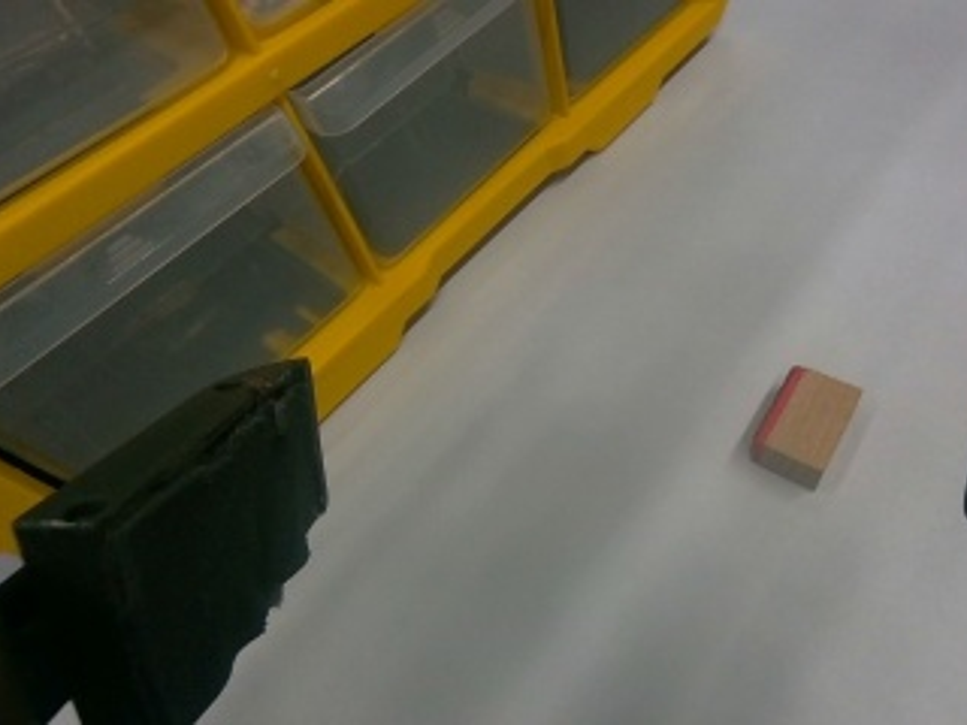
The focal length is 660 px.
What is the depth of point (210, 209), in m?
0.18
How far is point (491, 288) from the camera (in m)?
0.28
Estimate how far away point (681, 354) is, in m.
0.25
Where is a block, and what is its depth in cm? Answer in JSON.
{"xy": [811, 424], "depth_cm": 21.5}
